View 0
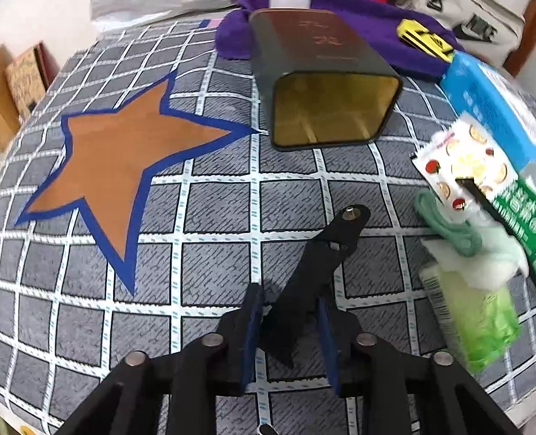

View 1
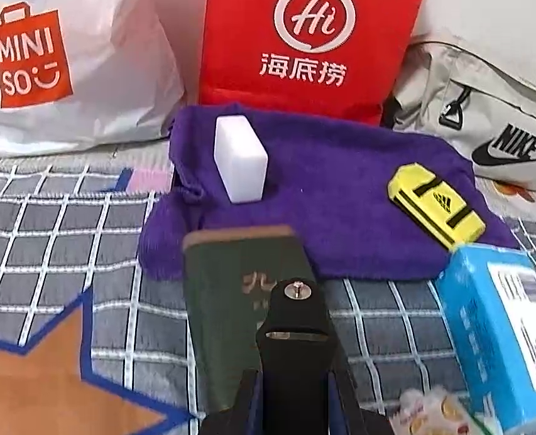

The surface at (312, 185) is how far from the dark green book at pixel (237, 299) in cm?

about 21.3cm

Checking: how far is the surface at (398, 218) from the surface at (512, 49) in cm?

about 42.3cm

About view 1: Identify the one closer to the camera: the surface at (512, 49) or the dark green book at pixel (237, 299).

the dark green book at pixel (237, 299)

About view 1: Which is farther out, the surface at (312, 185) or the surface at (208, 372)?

the surface at (312, 185)

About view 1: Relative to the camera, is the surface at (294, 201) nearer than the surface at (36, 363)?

no

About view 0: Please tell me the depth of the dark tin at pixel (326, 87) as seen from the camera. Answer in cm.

about 12.3cm

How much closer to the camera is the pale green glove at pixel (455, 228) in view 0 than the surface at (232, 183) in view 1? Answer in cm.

23.9cm

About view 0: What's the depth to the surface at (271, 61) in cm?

about 12.3cm

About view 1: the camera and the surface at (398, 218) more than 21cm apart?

yes

